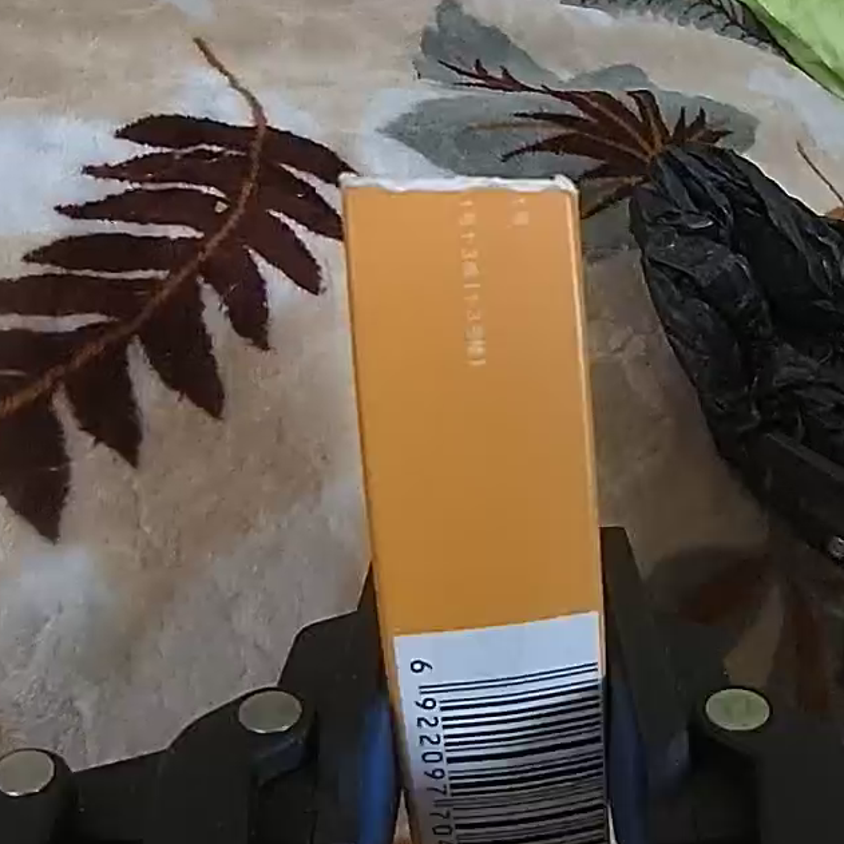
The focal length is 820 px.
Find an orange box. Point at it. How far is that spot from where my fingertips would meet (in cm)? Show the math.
Where the fingertips would meet: pixel (503, 555), depth ~ 13.1 cm
Orange box: pixel (474, 518), depth ~ 8.3 cm
Ahead = object depth - fingertip depth = 8.3 - 13.1 = -4.8 cm
Right of the fingertips ~ -0.3 cm
Down from the fingertips ~ -1.7 cm
Total distance = sqrt(ahead**2 + right**2 + down**2) = sqrt((-4.8)**2 + (-0.3)**2 + (-1.7)**2) = 5.1 cm
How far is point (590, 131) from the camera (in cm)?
27.9
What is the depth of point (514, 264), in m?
0.083
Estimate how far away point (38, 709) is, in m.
0.107
